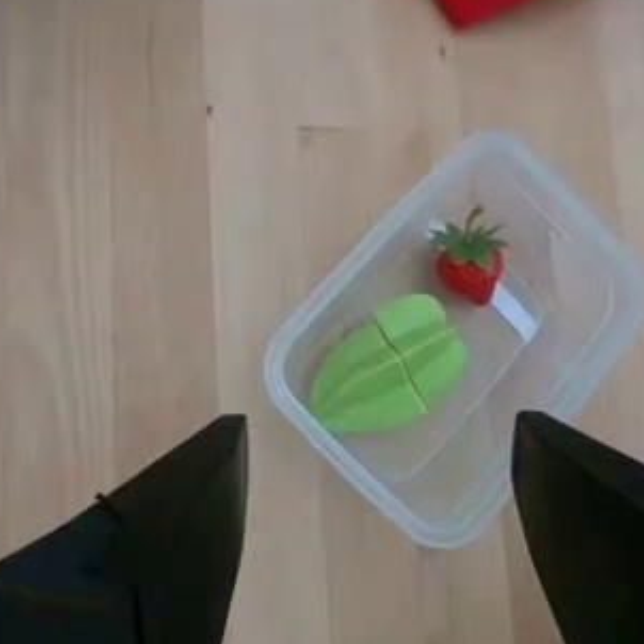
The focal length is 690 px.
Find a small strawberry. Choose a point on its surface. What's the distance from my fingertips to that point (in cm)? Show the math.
Where the fingertips would meet: pixel (378, 441), depth ≈ 10.9 cm
Small strawberry: pixel (472, 248), depth ≈ 34.1 cm
Ahead = object depth - fingertip depth = 34.1 - 10.9 = 23.2 cm
Right of the fingertips ≈ 6.9 cm
Down from the fingertips ≈ -5.6 cm
Total distance = √(ahead² + right² + down²) = √(23.2² + 6.9² + (-5.6)²) = 24.8 cm
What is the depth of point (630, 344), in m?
0.387
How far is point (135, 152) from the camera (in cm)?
33.4
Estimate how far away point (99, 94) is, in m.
0.335
